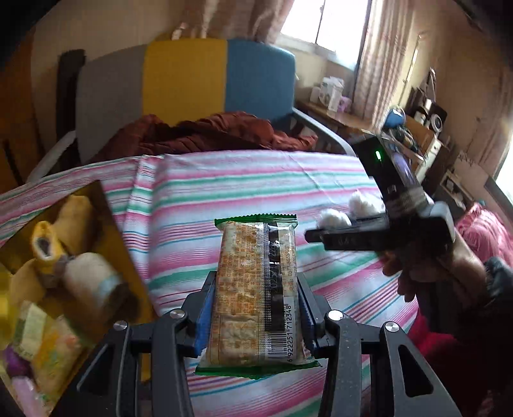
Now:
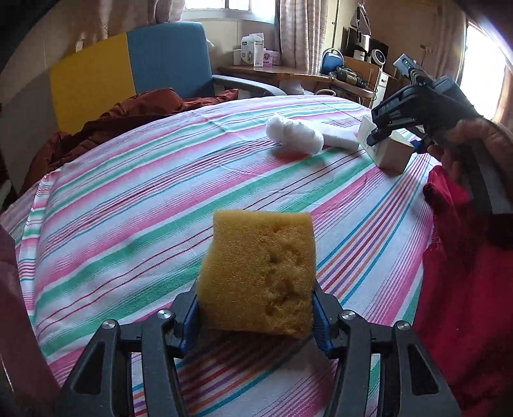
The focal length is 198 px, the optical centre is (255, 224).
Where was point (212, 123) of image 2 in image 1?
[307, 176]
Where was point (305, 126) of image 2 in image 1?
[374, 208]
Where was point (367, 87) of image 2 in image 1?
[420, 152]
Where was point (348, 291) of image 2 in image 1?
[376, 314]
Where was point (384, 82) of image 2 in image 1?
[436, 149]
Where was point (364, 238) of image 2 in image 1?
[390, 290]
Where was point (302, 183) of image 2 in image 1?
hidden
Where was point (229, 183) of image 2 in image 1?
hidden
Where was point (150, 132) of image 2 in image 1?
[258, 163]
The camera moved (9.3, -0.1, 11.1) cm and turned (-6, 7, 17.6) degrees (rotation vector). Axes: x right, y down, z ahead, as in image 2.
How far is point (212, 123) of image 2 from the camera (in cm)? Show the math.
In image 1: (307, 176)
Lens distortion: too large to triangulate
Estimated depth ~ 29.5 cm
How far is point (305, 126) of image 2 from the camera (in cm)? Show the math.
In image 1: (374, 208)
Lens distortion: too large to triangulate
Estimated depth ~ 22.0 cm
